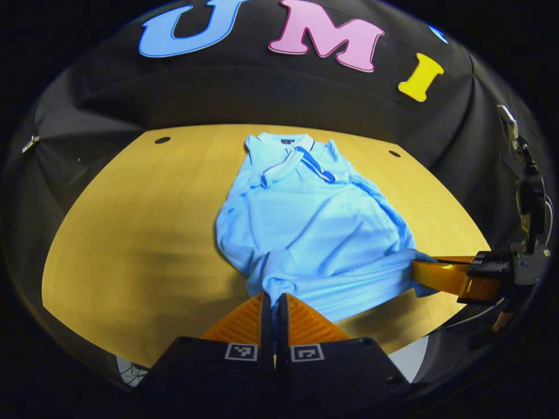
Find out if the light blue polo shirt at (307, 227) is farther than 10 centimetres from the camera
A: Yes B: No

A: Yes

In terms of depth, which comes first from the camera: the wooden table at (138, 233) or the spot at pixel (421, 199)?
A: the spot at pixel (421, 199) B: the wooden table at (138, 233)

B: the wooden table at (138, 233)

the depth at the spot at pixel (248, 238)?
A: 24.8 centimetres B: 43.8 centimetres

A: 24.8 centimetres

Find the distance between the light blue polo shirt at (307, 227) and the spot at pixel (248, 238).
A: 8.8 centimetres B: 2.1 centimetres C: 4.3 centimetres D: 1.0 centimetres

A: 8.8 centimetres

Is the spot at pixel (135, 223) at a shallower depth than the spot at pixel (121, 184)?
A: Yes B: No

A: Yes

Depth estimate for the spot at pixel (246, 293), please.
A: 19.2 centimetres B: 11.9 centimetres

A: 19.2 centimetres

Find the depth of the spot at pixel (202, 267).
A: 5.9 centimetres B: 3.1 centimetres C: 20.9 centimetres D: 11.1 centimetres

C: 20.9 centimetres

